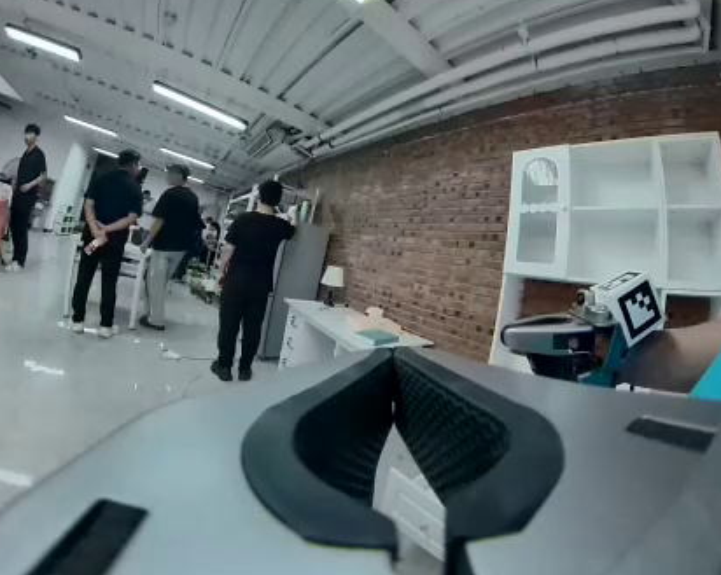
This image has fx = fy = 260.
Tell me: pixel (170,236) or pixel (496,110), which is nearer the camera?
pixel (496,110)
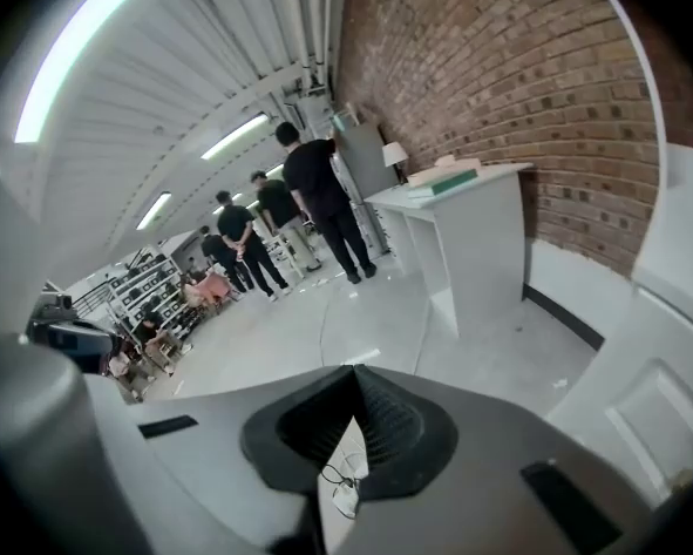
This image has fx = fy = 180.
Tell me: pixel (279,228) or pixel (362,255), which is nearer the camera?
pixel (362,255)
